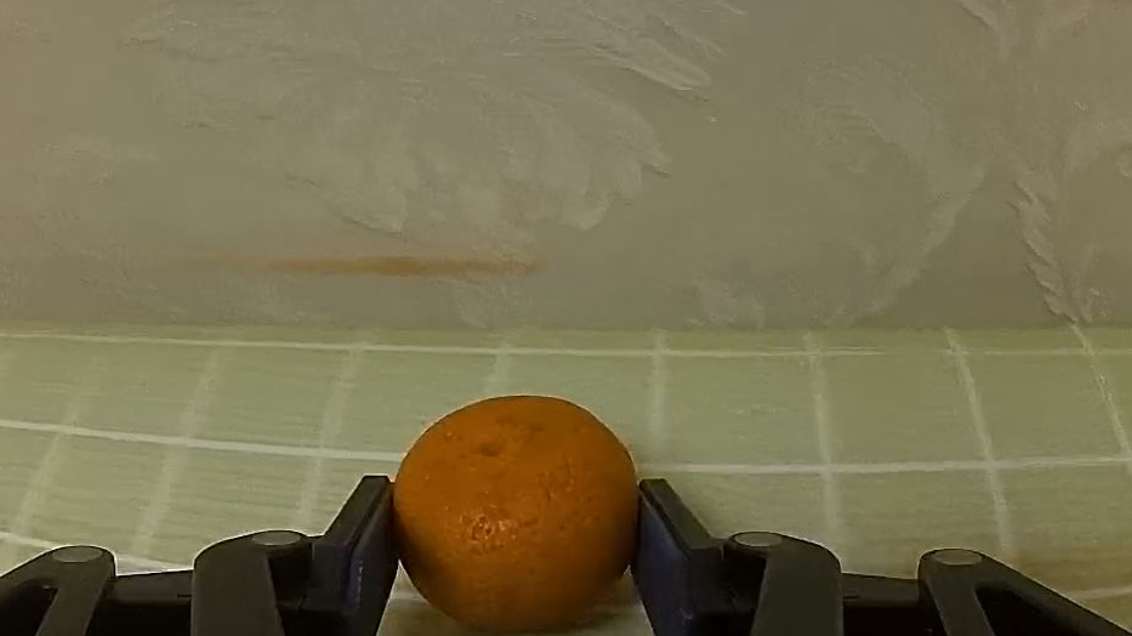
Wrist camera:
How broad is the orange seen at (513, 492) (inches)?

1.3 inches

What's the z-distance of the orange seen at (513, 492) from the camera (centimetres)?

12.1 centimetres

